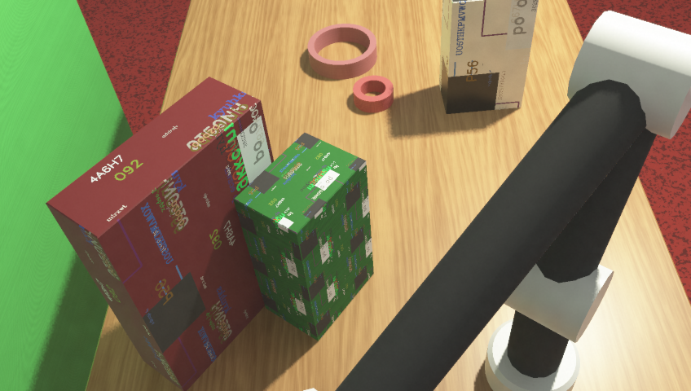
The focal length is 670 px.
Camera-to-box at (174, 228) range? 494 mm
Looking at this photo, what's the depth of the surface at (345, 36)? 936 mm
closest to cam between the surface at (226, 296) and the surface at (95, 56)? The surface at (226, 296)
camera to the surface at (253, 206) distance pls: 528 mm
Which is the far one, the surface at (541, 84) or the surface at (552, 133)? The surface at (541, 84)
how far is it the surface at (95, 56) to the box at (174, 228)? 835 mm
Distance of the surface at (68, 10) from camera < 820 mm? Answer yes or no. No
